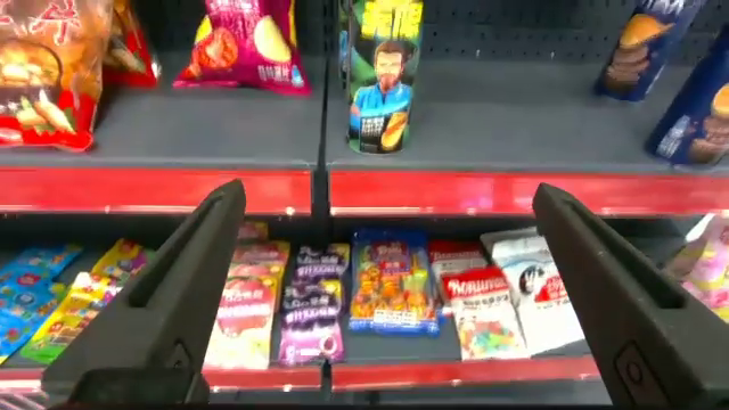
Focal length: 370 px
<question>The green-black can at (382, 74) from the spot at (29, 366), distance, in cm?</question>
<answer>75.2 centimetres.</answer>
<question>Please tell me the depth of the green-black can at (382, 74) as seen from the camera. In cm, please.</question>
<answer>32.0 centimetres.</answer>
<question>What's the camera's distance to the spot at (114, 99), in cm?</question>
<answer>43.9 centimetres.</answer>
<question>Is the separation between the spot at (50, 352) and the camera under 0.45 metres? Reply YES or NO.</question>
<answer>NO.</answer>
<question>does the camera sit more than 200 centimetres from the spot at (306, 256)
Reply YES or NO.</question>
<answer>NO.</answer>
